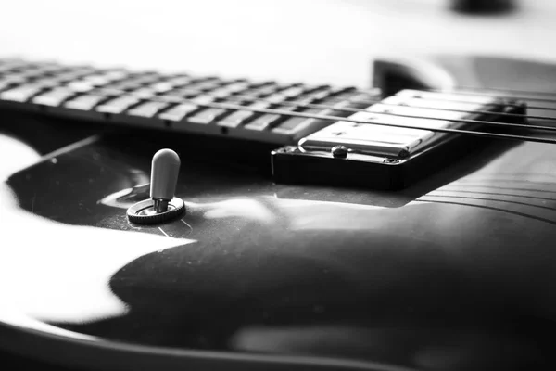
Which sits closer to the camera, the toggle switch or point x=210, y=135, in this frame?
The toggle switch
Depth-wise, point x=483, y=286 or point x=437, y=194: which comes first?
Point x=483, y=286
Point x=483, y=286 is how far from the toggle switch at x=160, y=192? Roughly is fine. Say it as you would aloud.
Thirteen centimetres
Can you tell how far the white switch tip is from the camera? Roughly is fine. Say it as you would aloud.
Forty centimetres
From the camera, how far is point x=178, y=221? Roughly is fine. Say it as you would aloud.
Thirty-nine centimetres
